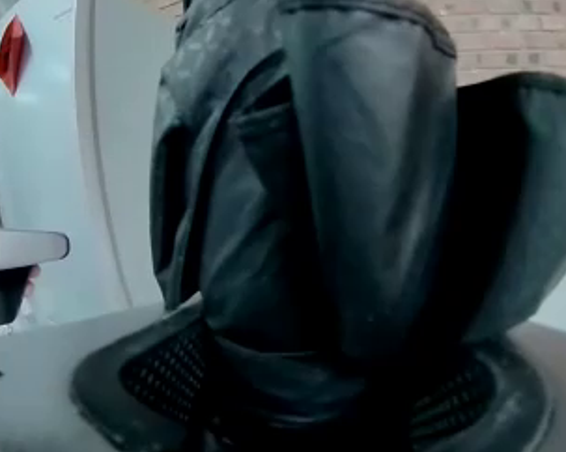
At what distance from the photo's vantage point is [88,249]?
0.530 metres

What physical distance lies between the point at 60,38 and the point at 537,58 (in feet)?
4.038

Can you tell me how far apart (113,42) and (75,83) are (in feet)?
0.445

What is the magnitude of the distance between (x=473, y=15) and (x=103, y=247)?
1140mm

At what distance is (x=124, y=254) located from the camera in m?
0.594

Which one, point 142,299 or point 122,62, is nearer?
point 122,62

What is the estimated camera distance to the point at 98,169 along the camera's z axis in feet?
1.659

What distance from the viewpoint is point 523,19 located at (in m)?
0.520

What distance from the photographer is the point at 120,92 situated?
522 mm

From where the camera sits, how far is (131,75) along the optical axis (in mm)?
541

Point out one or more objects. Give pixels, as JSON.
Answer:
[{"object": "folded black umbrella", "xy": [314, 167]}]

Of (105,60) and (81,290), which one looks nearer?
(105,60)

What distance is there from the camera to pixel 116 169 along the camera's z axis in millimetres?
550

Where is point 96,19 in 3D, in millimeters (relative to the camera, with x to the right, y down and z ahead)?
(-389, -379, 414)

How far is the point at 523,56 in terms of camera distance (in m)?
0.568

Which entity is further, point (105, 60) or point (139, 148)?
point (139, 148)

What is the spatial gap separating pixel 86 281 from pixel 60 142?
0.949 feet

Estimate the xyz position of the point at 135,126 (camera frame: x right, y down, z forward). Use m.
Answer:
(-0.340, -0.210, 0.582)
